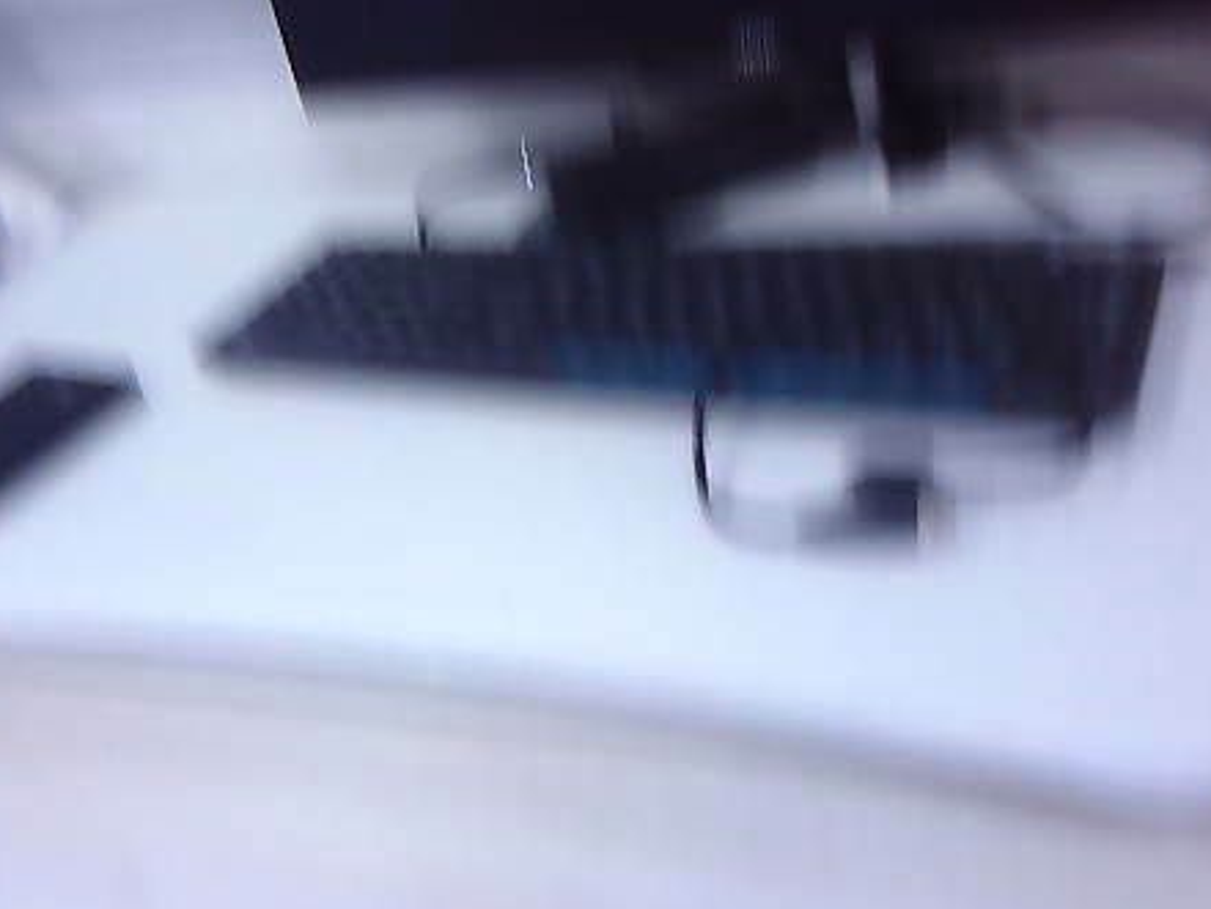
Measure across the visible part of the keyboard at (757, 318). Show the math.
Physical span ≈ 42.2 cm
Endpoints: (270, 294), (1148, 338)
Span in the image = √((1148 − 270)² + (338 − 294)²) = 879 px
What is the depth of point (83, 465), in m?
0.60
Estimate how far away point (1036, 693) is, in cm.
37.0
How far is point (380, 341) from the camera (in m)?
0.60
